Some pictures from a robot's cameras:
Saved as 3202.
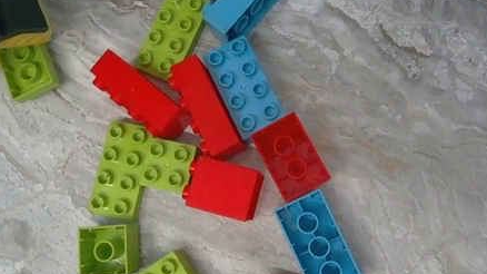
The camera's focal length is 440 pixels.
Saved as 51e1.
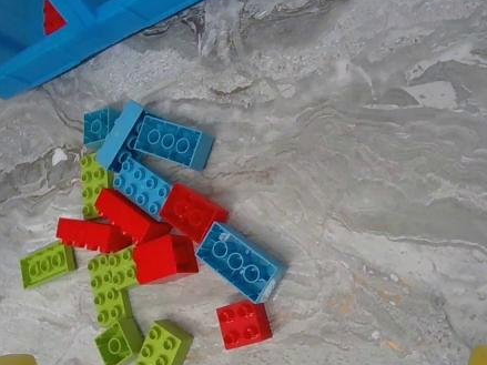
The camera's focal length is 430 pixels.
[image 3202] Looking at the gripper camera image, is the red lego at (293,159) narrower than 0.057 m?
yes
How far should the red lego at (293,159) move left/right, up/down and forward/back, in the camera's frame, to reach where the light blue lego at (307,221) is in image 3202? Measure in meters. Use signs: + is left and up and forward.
-0.009, -0.038, 0.001
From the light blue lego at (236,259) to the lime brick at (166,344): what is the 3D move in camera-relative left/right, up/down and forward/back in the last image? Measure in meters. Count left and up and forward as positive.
0.056, -0.070, 0.014
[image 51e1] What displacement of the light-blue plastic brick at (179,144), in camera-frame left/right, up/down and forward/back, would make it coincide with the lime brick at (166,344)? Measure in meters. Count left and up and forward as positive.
0.007, -0.161, -0.018
